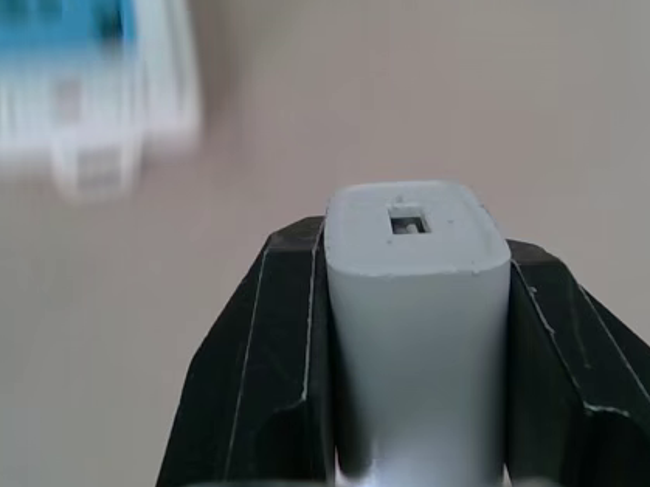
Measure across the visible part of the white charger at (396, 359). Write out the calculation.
Actual span ~ 2.0 cm
Endpoints: (338, 360), (504, 358)
Span in the image = sqrt((504 - 338)**2 + (360 - 358)**2) = 166 px
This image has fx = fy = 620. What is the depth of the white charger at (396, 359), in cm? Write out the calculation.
Depth = focal length * actual span / span in the image = 620 * 2.0 / 166 = 7.5 cm
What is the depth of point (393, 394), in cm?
7.3
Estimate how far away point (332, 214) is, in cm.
8.6
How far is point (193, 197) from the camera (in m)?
0.181
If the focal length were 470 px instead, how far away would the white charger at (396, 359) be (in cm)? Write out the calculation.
Depth = focal length * actual span / span in the image = 470 * 2.0 / 166 = 5.7 cm
